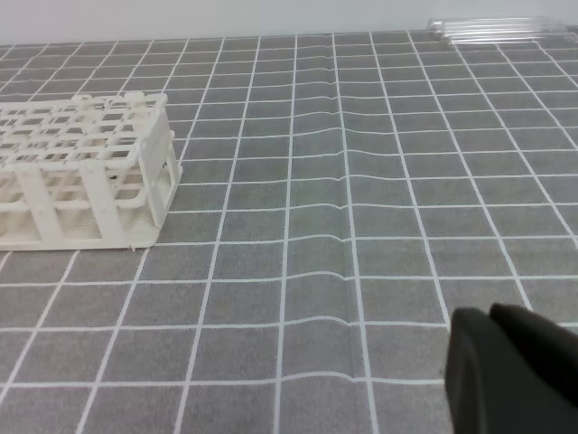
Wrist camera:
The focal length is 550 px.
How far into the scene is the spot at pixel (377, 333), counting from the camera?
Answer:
It's about 30.4cm away.
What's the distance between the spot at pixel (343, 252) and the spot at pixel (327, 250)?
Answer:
My estimate is 1.1cm.
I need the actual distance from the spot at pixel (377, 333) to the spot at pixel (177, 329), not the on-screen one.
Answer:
approx 11.3cm
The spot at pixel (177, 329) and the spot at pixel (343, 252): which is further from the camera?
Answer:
The spot at pixel (343, 252).
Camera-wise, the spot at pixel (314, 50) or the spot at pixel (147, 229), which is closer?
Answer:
The spot at pixel (147, 229) is closest.
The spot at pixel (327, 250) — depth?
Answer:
Maybe 36.3cm.
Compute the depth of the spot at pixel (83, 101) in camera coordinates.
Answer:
The depth is 40.9cm.
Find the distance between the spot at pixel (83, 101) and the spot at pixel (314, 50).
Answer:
It comes to 35.3cm.
